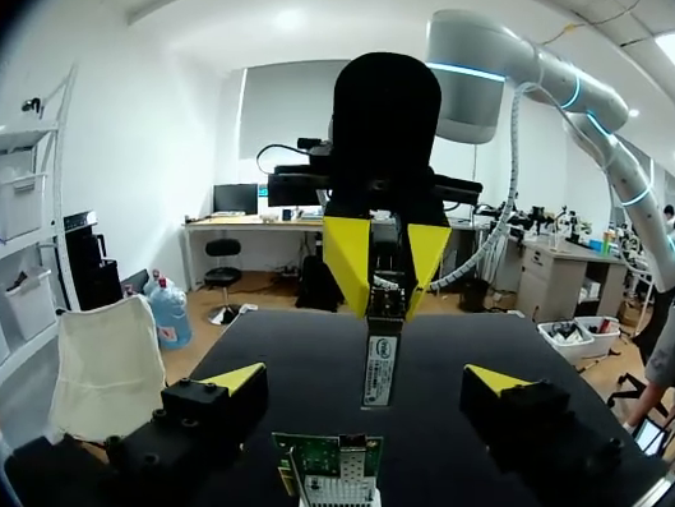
extra depth of point 326,98 over point 526,244 ... 1.04m.
extra depth of point 523,367 over point 373,470 ... 0.23m.
extra depth of point 273,115 over point 178,173 ... 0.50m.
point 278,55 range from camera ... 2.38m.
